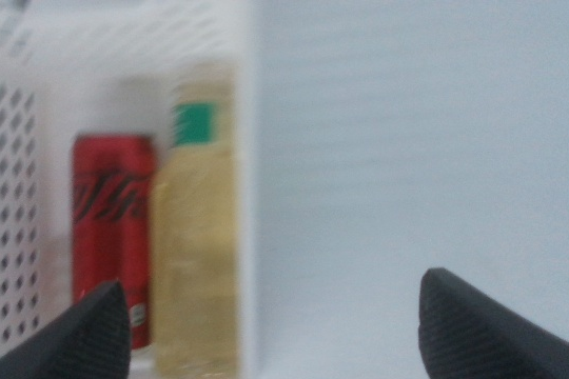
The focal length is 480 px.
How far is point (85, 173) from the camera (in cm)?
30.6
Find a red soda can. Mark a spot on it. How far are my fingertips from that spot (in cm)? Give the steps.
Where the fingertips would meet: pixel (278, 313), depth ≈ 11.9 cm
Red soda can: pixel (115, 247), depth ≈ 30.3 cm
Forward = object depth − fingertip depth = 30.3 − 11.9 = 18.4 cm
Right of the fingertips ≈ -9.7 cm
Down from the fingertips ≈ 0.6 cm
Straight-line distance = √(forward² + right² + down²) = √(18.4² + (-9.7)² + 0.6²) = 20.8 cm
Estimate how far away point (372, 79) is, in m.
0.362
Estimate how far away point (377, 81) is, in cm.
36.1
